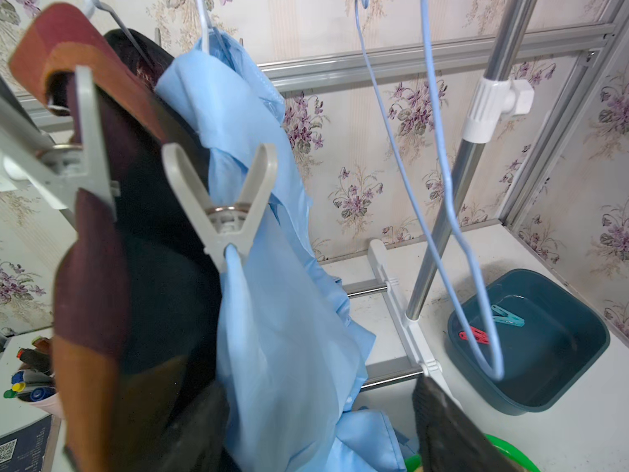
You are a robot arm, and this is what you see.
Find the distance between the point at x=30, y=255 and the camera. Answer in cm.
48.8
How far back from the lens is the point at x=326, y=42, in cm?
40.3
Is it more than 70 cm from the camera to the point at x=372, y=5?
no
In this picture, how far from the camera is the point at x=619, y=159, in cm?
50.2
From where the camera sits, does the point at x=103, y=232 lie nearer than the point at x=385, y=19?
yes
